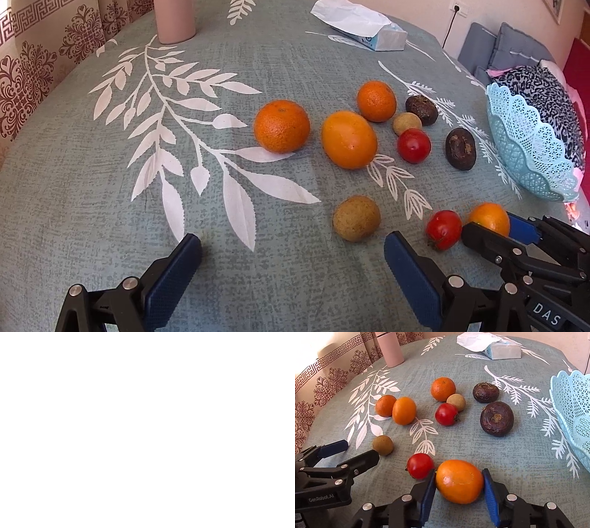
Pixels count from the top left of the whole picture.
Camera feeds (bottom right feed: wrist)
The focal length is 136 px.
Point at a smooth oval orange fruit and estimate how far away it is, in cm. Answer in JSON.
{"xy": [460, 481], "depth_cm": 9.8}
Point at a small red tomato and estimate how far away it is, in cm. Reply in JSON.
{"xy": [420, 465], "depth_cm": 12.1}
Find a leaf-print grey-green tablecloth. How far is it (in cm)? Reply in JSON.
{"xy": [503, 453], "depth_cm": 14.1}
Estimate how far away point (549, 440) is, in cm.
14.0
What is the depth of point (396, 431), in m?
0.181
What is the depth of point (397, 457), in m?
0.154
